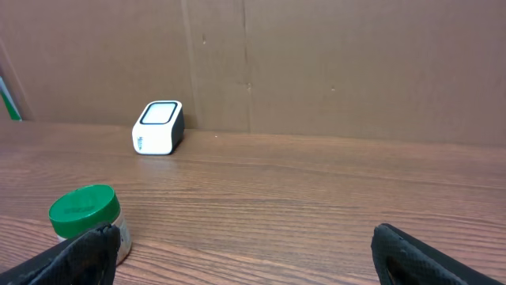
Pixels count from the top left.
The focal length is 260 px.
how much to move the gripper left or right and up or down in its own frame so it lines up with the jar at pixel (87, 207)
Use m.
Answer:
Move 0.179 meters left and 0.109 meters down.
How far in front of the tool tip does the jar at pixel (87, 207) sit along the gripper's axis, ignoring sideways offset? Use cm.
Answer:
Still 15.0 centimeters.
